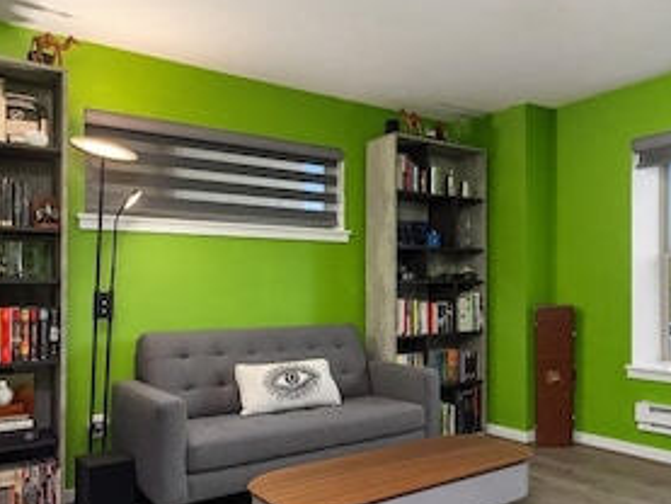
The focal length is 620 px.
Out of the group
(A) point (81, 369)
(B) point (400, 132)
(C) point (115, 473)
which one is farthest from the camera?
(B) point (400, 132)

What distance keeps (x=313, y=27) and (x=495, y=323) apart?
238 cm

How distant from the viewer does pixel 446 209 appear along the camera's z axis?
4690 millimetres

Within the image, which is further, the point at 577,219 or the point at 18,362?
the point at 577,219

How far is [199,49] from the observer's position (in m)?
3.81

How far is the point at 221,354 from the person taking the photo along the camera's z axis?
3.71m

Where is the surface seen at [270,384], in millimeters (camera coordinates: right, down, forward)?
(-307, 720, 3502)

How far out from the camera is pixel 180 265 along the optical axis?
393cm

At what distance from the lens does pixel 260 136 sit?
13.7 feet

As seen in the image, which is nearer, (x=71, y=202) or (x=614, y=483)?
(x=614, y=483)

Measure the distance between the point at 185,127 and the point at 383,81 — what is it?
1.21 m

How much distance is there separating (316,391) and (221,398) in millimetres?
494

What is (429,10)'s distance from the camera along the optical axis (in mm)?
3047

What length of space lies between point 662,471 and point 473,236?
2140 millimetres

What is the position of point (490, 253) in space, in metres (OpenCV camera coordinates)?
(1.18, 0.01, 4.55)

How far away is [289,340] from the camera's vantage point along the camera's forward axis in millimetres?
3902

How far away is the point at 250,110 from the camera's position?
4.21m

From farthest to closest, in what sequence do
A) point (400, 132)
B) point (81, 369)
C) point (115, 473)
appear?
point (400, 132)
point (81, 369)
point (115, 473)

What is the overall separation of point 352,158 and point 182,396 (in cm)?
193

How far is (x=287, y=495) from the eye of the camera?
90.3 inches

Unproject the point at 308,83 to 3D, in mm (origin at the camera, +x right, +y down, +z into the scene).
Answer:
(-108, -1065, 4257)

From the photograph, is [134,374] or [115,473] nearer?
[115,473]

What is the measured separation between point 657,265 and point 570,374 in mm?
957
